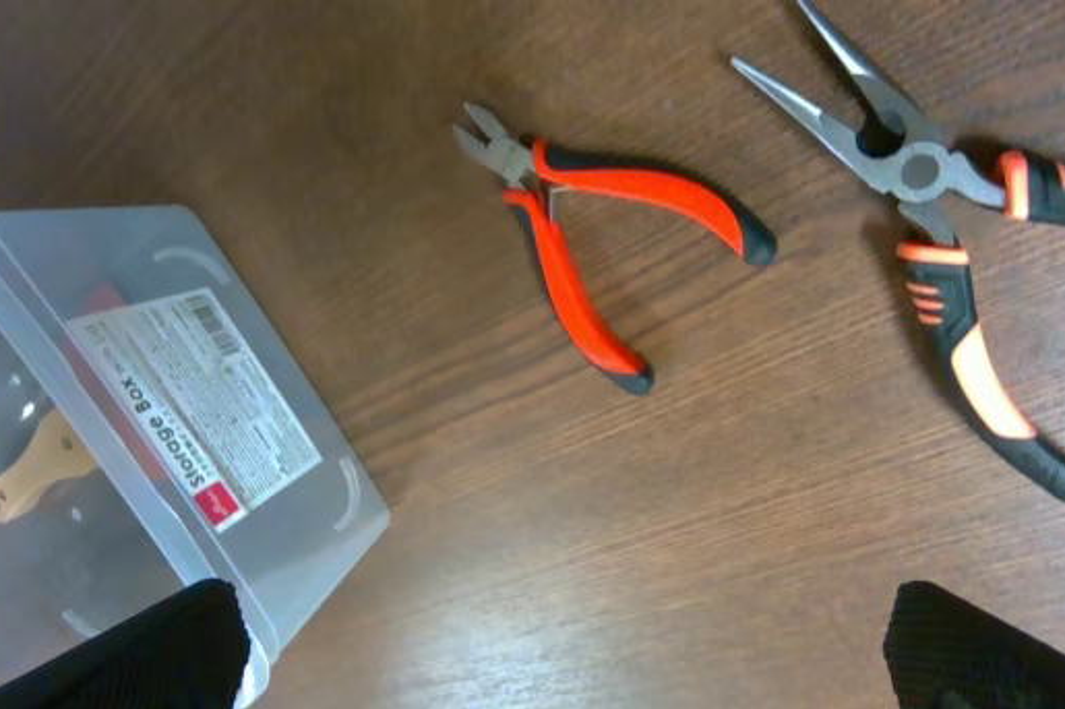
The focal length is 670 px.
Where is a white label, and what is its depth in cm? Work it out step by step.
Pixel: (166, 348)
Edges: (137, 307), (270, 494)
Size in the image = sqrt((270 - 137)^2 + (494 - 307)^2) = 229 px
Physical size ≈ 8.0 cm
Distance from the camera = focal length * physical size / size in the image = 670 * 8.0 / 229 = 23.4 cm
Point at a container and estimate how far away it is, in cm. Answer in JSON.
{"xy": [135, 466], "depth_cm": 20.5}
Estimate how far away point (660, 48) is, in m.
0.206
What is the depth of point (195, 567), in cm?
21.1
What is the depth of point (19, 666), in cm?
46.9
